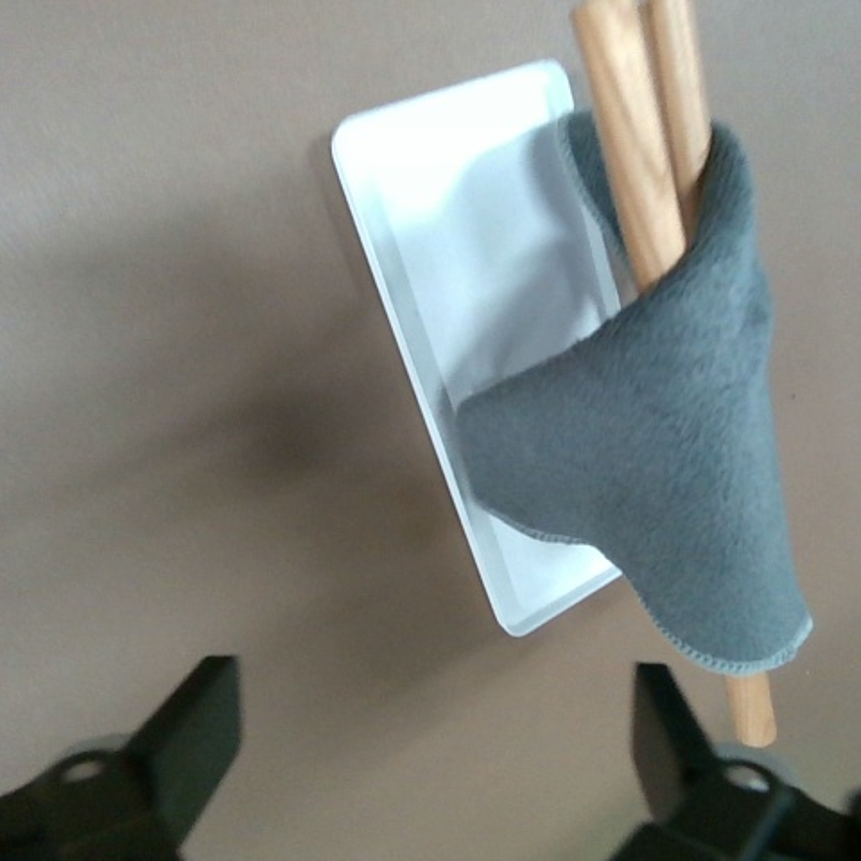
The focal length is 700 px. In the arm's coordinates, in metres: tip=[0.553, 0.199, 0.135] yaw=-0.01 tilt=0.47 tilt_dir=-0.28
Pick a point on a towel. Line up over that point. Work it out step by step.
Towel: at (628, 447)
Where the gripper would land: (308, 531)
Gap right in the picture ≈ 0.077 m
Gap up in the picture ≈ 0.047 m
Picture right, in the arm's axes = (cos(yaw), sin(yaw)) = (cos(-0.01), sin(-0.01)) = (1.000, -0.010)
Picture up, in the arm's axes = (-sin(yaw), cos(yaw)) = (0.010, 1.000)
Move = gap right * picture right + gap up * picture up = 0.077 * (1.000, -0.010) + 0.047 * (0.010, 1.000) = (0.077, 0.046) m
New position = tip + move = (0.553, 0.199) + (0.077, 0.046) = (0.630, 0.245) m
Length of the move = sqrt(0.077^2 + 0.046^2) = 0.090 m
Lined up before the move (within 0.02 m)? 0.090 >= 0.02, so no
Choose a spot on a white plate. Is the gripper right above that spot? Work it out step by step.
White plate: at (485, 252)
Where the gripper would land: (308, 531)
Gap right in the picture ≈ 0.080 m
Gap up in the picture ≈ 0.111 m
Picture right, in the arm's axes = (cos(yaw), sin(yaw)) = (cos(-0.01), sin(-0.01)) = (1.000, -0.010)
Picture up, in the arm's axes = (-sin(yaw), cos(yaw)) = (0.010, 1.000)
Move = gap right * picture right + gap up * picture up = 0.080 * (1.000, -0.010) + 0.111 * (0.010, 1.000) = (0.081, 0.110) m
New position = tip + move = (0.553, 0.199) + (0.081, 0.110) = (0.634, 0.309) m
Length of the move = sqrt(0.081^2 + 0.110^2) = 0.137 m
Lined up (within 0.02 m)? 0.137 >= 0.02, so no
